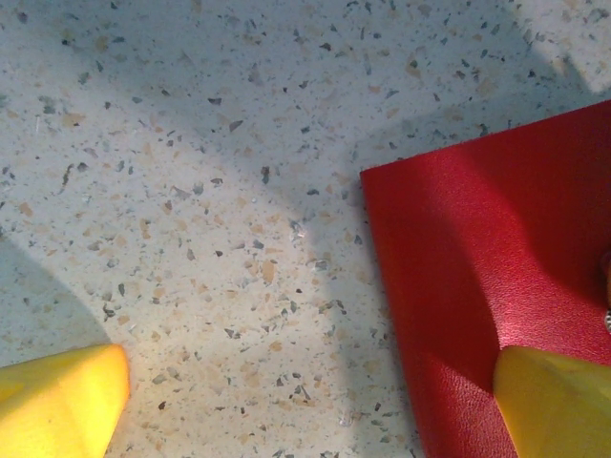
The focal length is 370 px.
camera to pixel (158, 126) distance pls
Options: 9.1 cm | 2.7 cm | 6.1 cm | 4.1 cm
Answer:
9.1 cm
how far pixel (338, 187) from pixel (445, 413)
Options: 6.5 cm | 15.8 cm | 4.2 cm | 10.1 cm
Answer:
6.5 cm
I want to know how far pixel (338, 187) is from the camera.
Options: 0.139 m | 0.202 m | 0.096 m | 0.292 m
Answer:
0.096 m
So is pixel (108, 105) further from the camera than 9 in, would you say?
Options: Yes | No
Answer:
No
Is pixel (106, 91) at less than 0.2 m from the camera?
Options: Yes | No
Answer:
Yes
